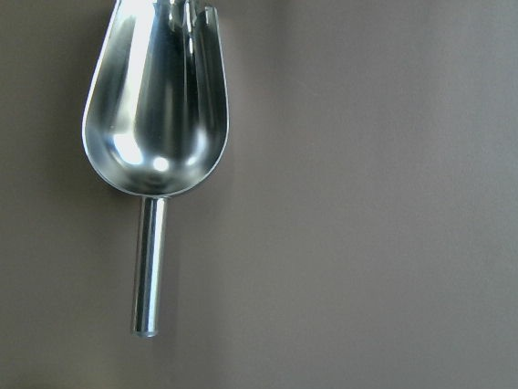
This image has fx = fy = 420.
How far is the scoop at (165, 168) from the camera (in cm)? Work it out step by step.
Real size ~ 8.0 cm
Opposite edges: (94, 168), (213, 168)
Size in the image = 213 - 94 = 119 px
Depth = focal length * real size / size in the image = 420 * 8.0 / 119 = 28.2 cm
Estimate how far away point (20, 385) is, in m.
0.345
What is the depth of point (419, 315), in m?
0.341
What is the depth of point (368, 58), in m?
0.315
